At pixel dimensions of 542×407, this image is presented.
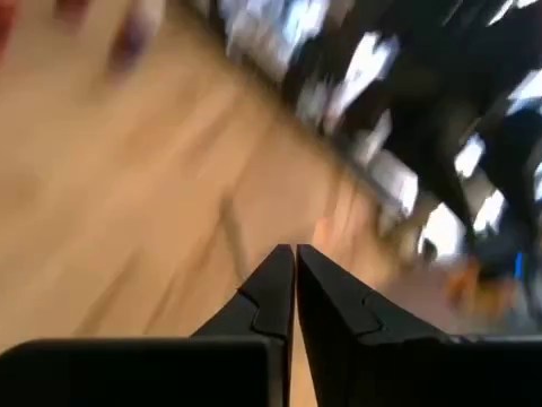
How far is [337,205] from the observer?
0.62 metres

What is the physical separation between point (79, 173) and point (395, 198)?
595 mm

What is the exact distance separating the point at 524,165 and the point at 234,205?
301 millimetres

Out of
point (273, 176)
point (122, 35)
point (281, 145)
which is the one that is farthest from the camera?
point (281, 145)

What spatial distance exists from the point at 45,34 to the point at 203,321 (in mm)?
354

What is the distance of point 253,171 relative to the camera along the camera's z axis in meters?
0.52

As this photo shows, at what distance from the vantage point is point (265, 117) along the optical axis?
62.4 centimetres

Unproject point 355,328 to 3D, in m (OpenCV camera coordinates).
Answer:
(0.014, 0.021, 0.061)

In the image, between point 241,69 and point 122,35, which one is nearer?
point 122,35

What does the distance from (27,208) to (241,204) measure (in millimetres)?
235

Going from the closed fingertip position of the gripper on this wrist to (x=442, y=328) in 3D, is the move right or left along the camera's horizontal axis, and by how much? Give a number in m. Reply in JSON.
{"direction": "right", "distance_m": 0.183}

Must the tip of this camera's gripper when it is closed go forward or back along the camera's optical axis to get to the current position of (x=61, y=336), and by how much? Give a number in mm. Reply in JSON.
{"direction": "forward", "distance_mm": 151}

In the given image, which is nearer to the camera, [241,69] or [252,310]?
[252,310]

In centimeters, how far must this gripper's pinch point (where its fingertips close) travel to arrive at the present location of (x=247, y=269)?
31.2

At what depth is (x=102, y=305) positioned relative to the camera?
0.29 m

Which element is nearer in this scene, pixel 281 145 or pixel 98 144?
pixel 98 144

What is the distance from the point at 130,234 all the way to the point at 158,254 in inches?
1.27

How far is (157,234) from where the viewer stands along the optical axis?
0.36m

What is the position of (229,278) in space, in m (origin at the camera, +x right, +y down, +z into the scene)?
(-0.044, 0.080, 0.390)

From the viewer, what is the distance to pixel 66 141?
0.34m

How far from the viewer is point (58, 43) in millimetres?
401

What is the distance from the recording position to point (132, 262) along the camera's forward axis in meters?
0.33

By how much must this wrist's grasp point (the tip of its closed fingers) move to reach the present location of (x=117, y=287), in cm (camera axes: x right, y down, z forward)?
(-13.8, 5.3, 19.7)

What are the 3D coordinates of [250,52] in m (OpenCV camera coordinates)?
(-0.039, -0.282, 0.682)

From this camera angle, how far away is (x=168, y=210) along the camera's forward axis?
15.15 inches

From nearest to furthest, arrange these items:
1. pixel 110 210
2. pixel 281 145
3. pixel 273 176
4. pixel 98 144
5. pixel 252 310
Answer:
pixel 252 310, pixel 110 210, pixel 98 144, pixel 273 176, pixel 281 145

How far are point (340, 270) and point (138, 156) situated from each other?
1.160 feet
